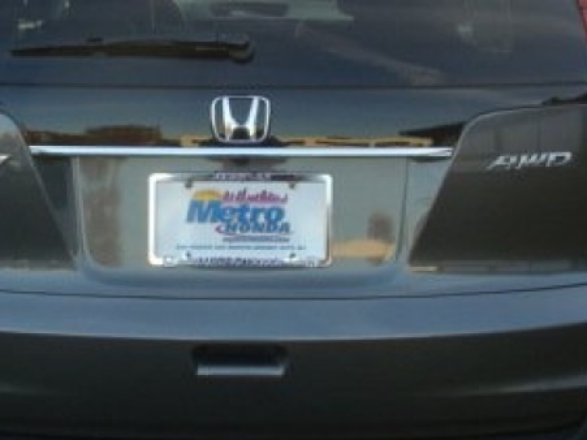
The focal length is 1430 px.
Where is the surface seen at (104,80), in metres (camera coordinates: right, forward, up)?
(-0.38, 2.83, 0.28)

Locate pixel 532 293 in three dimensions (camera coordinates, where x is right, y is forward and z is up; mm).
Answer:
(476, 2885, -146)

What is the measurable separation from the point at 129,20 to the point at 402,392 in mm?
942

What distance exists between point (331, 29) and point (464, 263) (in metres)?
0.55

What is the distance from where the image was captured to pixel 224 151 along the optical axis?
9.21ft

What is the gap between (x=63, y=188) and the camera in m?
2.85

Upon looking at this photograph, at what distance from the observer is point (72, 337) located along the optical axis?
2.78m

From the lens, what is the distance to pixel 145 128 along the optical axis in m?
2.81

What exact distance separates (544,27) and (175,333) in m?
1.00

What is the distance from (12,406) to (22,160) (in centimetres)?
48

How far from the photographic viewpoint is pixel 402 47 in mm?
2916

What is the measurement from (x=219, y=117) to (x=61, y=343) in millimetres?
536

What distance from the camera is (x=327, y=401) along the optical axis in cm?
280

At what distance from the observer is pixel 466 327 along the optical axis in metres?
2.82

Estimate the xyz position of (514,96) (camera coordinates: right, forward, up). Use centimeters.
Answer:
(44, 290, 25)

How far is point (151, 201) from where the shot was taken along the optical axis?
2.83m

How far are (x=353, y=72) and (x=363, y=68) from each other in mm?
24

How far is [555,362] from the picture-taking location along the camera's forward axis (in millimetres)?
2867
